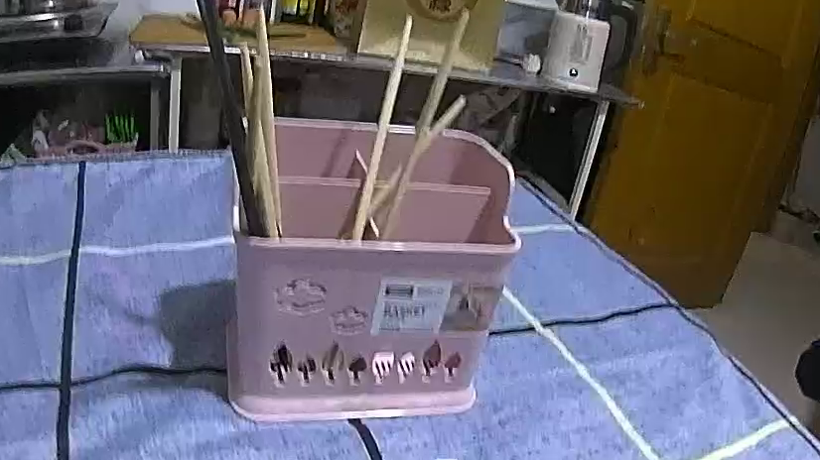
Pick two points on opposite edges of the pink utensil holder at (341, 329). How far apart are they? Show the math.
Physical size: about 13.7 cm
Edges: (236, 267), (504, 281)
Size in the image = sqrt((504 - 236)^2 + (281 - 267)^2) = 268 px
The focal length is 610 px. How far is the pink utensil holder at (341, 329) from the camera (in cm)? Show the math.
Distance from the camera = focal length * physical size / size in the image = 610 * 13.7 / 268 = 31.2 cm
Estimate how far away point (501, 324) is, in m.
0.445
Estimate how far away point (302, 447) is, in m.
0.316
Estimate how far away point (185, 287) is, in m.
0.421
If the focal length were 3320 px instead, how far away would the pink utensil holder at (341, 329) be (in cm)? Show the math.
Distance from the camera = focal length * physical size / size in the image = 3320 * 13.7 / 268 = 169.7 cm
